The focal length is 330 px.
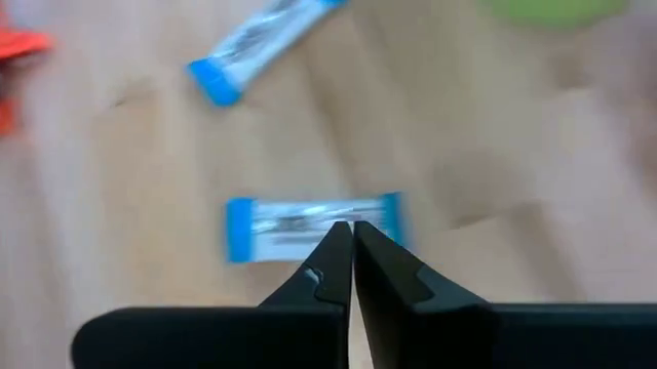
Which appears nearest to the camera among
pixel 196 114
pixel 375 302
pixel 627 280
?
pixel 375 302

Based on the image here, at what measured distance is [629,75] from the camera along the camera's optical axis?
16.4cm

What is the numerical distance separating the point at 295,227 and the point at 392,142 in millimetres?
68

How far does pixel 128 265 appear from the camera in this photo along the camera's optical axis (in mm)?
194

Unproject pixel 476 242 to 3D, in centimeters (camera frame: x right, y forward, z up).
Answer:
(7.5, 16.6, -3.0)

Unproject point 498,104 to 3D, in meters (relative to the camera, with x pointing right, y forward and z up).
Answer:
(0.089, 0.172, 0.041)

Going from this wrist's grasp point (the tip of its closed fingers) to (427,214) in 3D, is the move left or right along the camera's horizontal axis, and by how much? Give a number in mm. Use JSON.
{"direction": "right", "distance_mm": 41}

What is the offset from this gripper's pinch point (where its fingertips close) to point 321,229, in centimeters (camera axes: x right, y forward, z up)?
(-1.3, 6.4, -0.5)

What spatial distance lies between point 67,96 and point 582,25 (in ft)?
1.00

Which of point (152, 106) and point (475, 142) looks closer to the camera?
point (475, 142)

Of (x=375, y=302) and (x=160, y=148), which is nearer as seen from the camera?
(x=375, y=302)

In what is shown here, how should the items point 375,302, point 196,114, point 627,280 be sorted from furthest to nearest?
point 196,114 → point 627,280 → point 375,302

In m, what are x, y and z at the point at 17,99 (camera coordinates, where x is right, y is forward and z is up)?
(-0.206, 0.221, 0.055)

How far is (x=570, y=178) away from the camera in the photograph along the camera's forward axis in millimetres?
163

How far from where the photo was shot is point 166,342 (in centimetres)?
3.5

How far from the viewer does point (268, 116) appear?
0.628 feet

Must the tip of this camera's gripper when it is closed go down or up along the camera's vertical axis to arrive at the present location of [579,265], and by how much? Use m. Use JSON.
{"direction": "down", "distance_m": 0.021}

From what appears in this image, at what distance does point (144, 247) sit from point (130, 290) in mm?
26

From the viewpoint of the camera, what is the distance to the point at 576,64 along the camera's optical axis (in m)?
0.17

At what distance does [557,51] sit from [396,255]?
16.1 cm

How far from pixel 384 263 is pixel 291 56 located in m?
0.15

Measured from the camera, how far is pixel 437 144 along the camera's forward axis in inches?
6.88

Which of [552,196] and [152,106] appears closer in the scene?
[552,196]

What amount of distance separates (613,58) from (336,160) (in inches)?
5.83

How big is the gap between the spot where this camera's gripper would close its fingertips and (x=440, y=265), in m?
0.08

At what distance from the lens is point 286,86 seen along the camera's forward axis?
0.19 metres

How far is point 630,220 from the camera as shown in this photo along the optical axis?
15.6 cm
